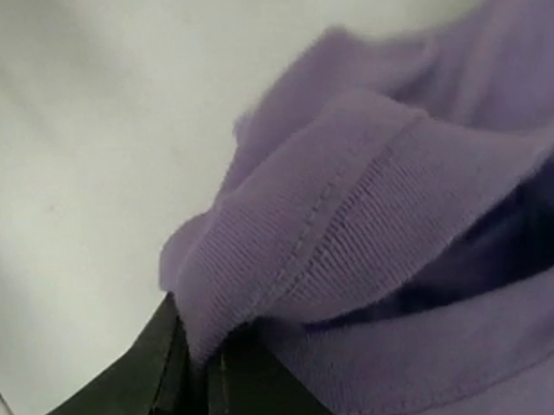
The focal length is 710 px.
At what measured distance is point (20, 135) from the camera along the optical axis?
42.4 centimetres

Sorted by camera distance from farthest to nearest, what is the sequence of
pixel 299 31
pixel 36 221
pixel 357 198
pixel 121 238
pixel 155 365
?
pixel 36 221 > pixel 121 238 > pixel 299 31 > pixel 357 198 > pixel 155 365

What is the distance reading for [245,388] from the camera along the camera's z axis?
0.09 metres

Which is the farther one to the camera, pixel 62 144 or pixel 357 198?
pixel 62 144

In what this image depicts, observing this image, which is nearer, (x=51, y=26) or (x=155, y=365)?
(x=155, y=365)

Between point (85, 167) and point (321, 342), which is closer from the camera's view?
point (321, 342)

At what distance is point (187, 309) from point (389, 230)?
0.122 feet

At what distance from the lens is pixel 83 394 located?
88mm

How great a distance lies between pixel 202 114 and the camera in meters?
0.36

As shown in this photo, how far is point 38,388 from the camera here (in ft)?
1.36

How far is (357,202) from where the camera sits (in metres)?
0.12

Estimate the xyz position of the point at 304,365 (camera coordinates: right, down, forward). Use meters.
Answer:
(0.005, 0.030, 0.135)

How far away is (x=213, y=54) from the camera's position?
1.173ft

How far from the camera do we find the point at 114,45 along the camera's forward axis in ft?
1.28

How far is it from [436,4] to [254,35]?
0.09 m

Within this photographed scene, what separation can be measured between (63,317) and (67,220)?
2.22 inches

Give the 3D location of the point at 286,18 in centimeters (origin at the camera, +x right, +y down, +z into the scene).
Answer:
(0.4, -8.9, 33.8)

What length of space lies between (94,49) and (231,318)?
0.32 metres

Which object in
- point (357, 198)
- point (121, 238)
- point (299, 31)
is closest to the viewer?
point (357, 198)

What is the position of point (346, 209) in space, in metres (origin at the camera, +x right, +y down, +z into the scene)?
(0.011, 0.000, 0.119)

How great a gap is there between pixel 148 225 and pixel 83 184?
52mm

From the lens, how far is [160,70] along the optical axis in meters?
0.37

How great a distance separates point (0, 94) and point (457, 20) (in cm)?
28.1
